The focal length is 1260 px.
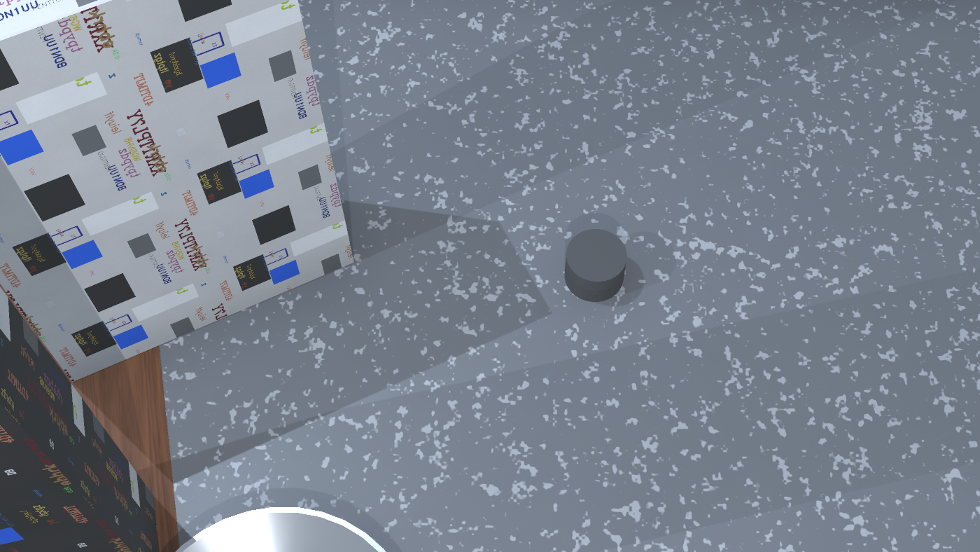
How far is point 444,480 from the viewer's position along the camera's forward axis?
0.723 metres

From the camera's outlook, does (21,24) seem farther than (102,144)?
No

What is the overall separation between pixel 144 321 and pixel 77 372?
53 mm

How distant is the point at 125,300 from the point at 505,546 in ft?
0.831

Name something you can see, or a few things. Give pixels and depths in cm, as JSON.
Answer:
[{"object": "cylinder", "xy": [595, 265], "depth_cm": 76.0}]

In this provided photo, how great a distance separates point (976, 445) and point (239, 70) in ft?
1.521

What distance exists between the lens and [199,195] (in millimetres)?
664

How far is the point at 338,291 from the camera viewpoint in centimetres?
78.3

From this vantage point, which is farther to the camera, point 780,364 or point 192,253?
point 780,364

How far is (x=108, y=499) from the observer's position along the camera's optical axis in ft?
1.996

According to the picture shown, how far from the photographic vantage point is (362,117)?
84.7cm

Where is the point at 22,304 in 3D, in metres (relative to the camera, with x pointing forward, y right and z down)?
(0.670, -0.248, 0.015)

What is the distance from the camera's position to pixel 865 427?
73.5 cm

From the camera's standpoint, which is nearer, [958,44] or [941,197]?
[941,197]

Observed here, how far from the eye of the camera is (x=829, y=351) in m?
0.759

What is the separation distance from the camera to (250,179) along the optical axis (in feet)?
2.208

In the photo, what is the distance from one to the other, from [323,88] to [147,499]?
12.07 inches

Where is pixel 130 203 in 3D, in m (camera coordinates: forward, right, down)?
(0.643, -0.183, -0.037)
